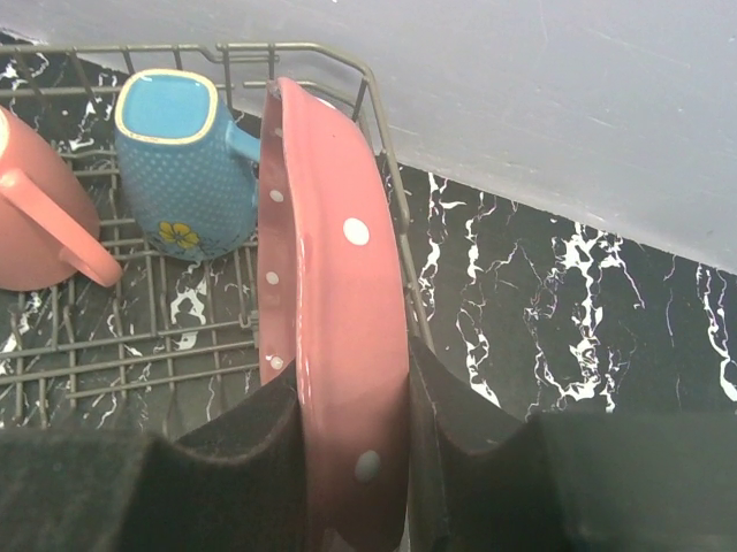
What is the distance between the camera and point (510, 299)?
397 millimeters
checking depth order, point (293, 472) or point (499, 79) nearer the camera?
point (293, 472)
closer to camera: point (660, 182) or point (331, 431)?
point (331, 431)
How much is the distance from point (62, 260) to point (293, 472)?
285 millimeters
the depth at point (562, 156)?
391 millimeters
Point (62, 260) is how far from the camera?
302 millimeters
